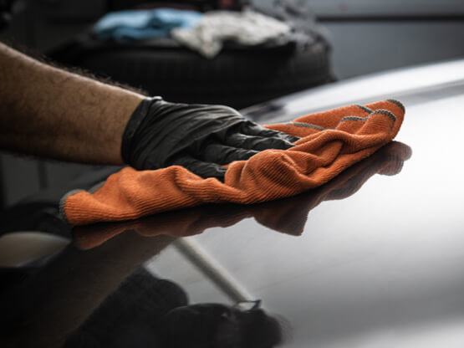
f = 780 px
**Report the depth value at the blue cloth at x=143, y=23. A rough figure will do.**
Roughly 1.9 metres.

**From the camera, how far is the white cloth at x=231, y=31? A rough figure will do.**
Roughly 1.8 metres.

